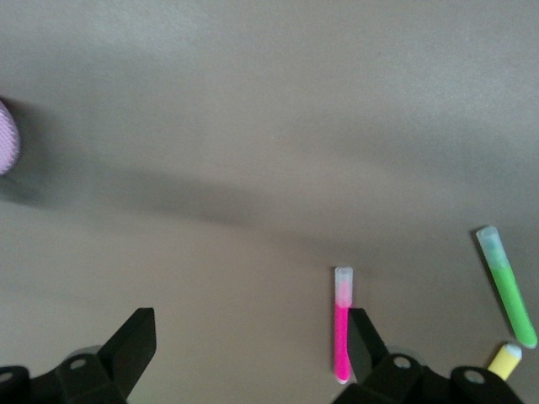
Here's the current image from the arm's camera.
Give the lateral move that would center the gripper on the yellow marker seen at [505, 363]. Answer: 23.4 cm right
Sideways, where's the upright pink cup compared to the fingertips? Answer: 20.5 cm left
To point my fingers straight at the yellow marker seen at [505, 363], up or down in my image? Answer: down
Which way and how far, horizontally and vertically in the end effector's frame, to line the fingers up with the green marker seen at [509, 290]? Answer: 21.8 cm right; 2.3 cm down
